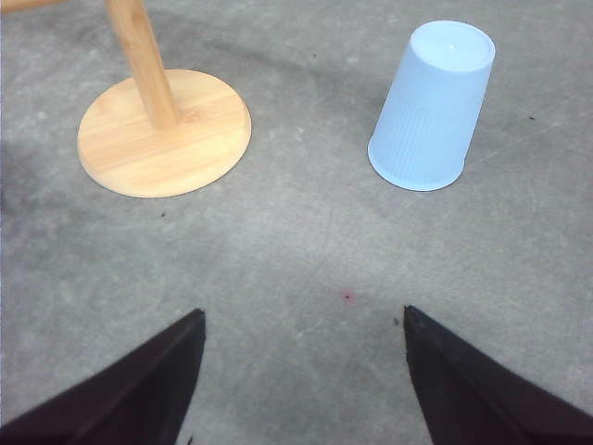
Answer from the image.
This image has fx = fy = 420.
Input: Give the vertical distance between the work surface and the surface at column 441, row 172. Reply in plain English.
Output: It's 1.8 cm up.
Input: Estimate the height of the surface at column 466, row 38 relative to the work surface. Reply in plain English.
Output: Its height is 10.8 cm.
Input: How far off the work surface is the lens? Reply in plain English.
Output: It's 27.8 cm up.
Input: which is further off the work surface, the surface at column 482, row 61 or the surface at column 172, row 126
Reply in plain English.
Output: It's the surface at column 482, row 61.
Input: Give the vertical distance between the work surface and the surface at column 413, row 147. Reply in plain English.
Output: It's 4.2 cm up.
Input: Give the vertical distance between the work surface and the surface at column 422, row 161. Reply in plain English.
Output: Its height is 3.1 cm.
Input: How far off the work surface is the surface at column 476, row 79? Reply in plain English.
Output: It's 9.7 cm up.
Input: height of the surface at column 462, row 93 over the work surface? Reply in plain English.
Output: Its height is 8.9 cm.
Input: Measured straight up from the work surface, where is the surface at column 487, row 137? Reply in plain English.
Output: Its height is 0.0 cm.
